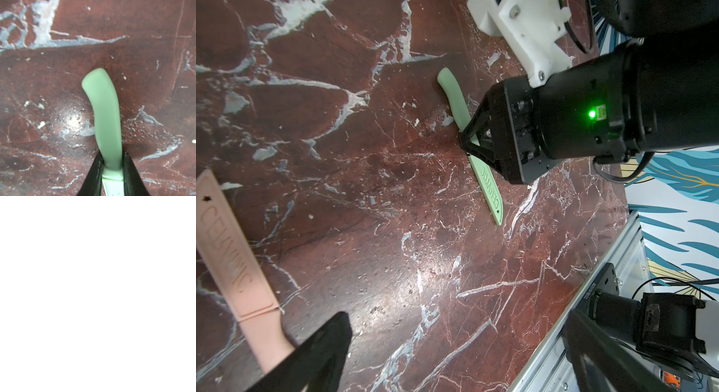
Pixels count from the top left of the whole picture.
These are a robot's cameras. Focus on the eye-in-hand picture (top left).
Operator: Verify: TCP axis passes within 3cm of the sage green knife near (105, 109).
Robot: no
